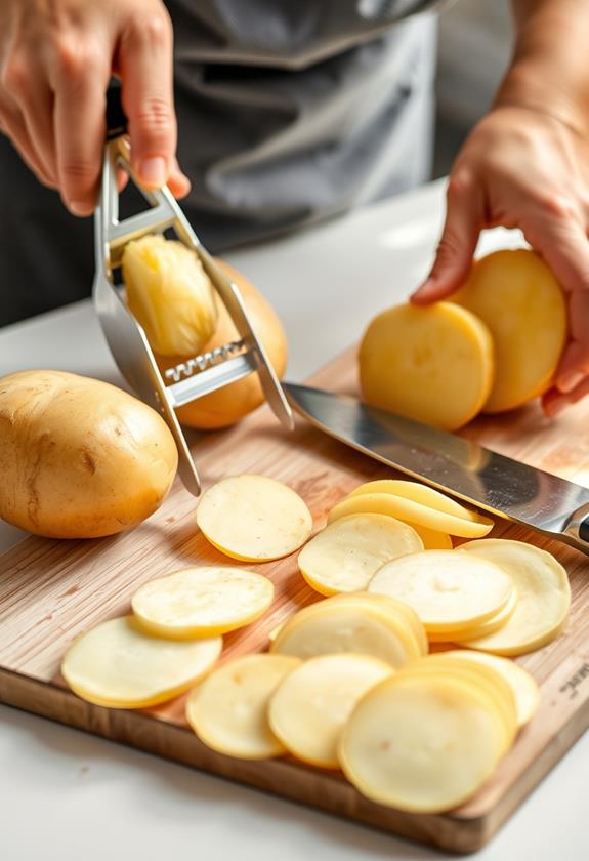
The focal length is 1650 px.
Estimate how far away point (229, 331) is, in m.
0.741
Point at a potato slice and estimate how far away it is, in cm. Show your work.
Pixel: (421, 741)
Opposite edges: (339, 760), (503, 727)
Size in pixels = √((503 - 339)² + (760 - 727)²) = 167 px
Physical size ≈ 5.5 cm
Depth = focal length × physical size / size in pixels = 1650 × 5.5 / 167 = 54.3 cm
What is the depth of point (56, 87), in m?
0.715
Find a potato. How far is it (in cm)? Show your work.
Pixel: (244, 387)
Opposite edges: (209, 428), (260, 293)
Size in pixels = √((260 - 209)² + (428 - 293)²) = 144 px
Physical size ≈ 6.5 cm
Depth = focal length × physical size / size in pixels = 1650 × 6.5 / 144 = 74.5 cm
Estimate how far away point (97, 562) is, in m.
0.667
